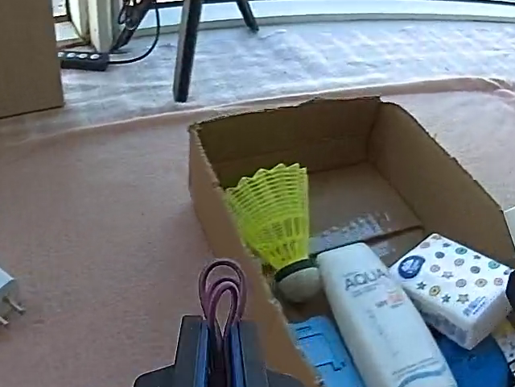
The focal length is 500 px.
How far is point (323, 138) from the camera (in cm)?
42.5
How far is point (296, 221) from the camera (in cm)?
34.0
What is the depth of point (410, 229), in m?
0.393
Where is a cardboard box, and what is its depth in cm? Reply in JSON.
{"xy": [418, 151], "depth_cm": 39.8}
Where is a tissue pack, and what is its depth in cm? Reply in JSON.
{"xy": [454, 289], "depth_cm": 29.6}
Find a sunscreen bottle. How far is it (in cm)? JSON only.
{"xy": [385, 337], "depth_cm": 27.5}
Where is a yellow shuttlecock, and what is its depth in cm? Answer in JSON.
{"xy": [277, 216], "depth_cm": 33.8}
